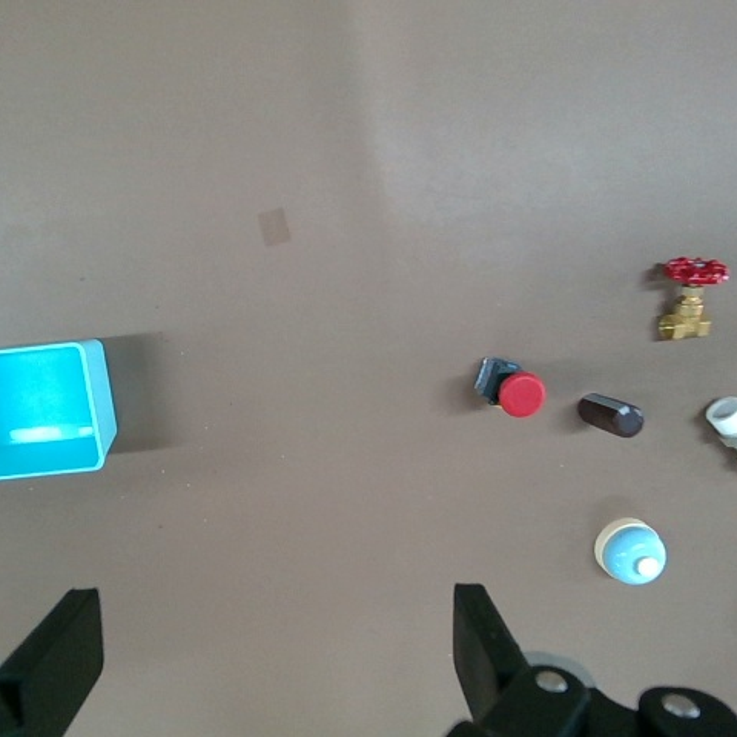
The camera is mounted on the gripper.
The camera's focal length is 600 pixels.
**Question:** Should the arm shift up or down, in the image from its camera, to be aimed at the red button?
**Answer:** up

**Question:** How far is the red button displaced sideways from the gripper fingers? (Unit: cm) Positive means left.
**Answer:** -18.1

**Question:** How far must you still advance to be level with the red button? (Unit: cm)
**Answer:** 33.5

